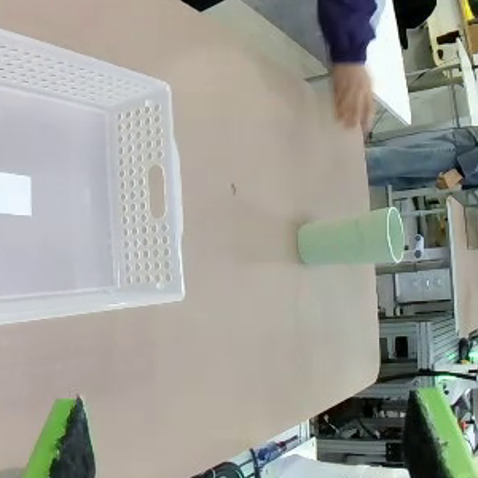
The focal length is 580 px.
Does the mint cup measure less than 36 millimetres from side to side? no
What's the physical length of the mint cup, in millimetres? Digits only. 167
